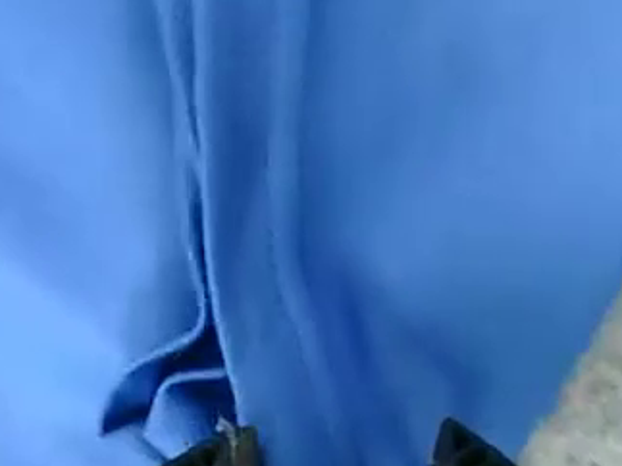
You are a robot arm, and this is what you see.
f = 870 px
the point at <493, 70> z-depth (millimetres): 162
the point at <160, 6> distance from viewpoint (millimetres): 160
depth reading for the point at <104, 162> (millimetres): 163
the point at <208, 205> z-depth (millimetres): 159
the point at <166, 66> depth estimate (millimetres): 160
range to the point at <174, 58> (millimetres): 159
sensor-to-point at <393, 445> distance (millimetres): 157
